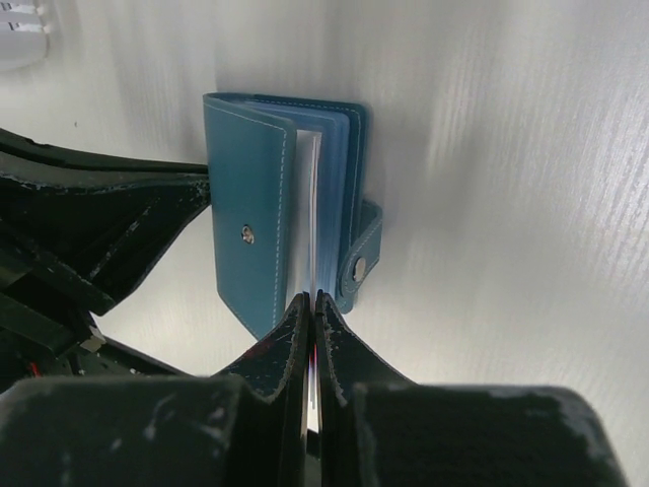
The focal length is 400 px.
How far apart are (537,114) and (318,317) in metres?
0.11

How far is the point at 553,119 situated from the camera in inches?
5.45

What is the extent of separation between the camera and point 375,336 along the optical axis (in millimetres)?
210

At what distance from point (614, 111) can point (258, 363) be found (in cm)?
13.8

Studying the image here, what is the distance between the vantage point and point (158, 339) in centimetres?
30.7

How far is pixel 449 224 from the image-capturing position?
6.67 inches

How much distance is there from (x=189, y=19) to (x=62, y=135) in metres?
0.14

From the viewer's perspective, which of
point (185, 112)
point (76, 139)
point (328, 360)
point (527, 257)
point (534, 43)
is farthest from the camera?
point (76, 139)

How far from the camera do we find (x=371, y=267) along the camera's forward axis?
7.28 inches

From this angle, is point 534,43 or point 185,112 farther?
point 185,112

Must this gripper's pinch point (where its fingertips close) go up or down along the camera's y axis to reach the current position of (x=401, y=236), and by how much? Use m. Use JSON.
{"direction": "up", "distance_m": 0.025}

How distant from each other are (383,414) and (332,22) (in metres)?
0.17

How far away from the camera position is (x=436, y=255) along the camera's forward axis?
0.582ft

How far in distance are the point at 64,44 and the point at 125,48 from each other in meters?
0.05

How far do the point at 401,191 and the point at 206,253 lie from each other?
0.13m

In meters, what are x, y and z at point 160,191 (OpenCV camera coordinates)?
(-0.077, -0.026, 0.185)

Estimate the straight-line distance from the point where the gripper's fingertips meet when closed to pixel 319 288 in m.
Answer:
0.007

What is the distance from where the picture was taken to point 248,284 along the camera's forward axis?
0.578ft

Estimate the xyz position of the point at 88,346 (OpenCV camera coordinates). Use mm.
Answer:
(-100, 42, 166)

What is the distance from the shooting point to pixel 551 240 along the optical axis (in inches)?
6.04

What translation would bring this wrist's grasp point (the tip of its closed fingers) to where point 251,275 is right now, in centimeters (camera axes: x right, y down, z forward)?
(-2.8, -0.8, 2.3)

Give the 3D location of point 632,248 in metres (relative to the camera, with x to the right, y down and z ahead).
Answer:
(0.112, 0.000, 0.142)

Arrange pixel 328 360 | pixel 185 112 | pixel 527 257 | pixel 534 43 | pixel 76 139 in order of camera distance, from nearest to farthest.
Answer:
pixel 328 360 < pixel 534 43 < pixel 527 257 < pixel 185 112 < pixel 76 139

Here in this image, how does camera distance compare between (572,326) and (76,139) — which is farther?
(76,139)

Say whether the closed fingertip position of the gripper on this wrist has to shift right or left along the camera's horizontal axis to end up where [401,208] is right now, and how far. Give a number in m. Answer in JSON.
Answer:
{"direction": "right", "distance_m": 0.038}

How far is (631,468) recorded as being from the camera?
174 mm

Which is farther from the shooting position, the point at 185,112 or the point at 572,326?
the point at 185,112
